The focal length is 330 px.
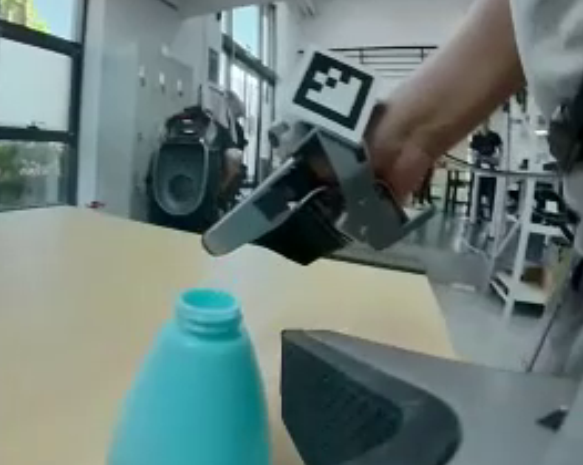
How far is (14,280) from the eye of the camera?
1.249 feet

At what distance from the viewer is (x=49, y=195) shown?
244.5 cm

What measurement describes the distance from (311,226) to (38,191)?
2.94 meters

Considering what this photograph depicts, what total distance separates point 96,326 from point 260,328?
0.667ft

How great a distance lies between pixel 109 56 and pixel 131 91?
1.452 feet

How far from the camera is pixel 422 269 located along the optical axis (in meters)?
3.03

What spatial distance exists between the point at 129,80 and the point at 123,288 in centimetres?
241.7

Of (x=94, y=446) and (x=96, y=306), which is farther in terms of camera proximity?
(x=96, y=306)

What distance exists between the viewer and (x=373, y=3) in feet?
21.68

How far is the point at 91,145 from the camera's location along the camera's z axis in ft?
8.24

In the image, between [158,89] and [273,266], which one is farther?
[158,89]

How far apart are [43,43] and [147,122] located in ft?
3.84

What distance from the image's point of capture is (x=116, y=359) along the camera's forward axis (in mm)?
302

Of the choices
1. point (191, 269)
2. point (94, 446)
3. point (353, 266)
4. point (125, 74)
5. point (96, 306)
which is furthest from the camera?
point (125, 74)

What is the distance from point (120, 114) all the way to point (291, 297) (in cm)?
246.7

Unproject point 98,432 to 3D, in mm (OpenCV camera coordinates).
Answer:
(-127, 160, 212)

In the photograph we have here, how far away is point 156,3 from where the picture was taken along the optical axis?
9.332 ft

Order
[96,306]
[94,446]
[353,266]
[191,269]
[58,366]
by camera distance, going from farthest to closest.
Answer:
1. [353,266]
2. [191,269]
3. [96,306]
4. [58,366]
5. [94,446]

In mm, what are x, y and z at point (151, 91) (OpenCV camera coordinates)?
(-1085, -1173, 2450)

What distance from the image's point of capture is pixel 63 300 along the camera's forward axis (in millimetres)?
376

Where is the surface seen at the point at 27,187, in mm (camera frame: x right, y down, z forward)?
(-2146, -327, 2173)

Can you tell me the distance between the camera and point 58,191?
2.53 m

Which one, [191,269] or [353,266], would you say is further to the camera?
[353,266]
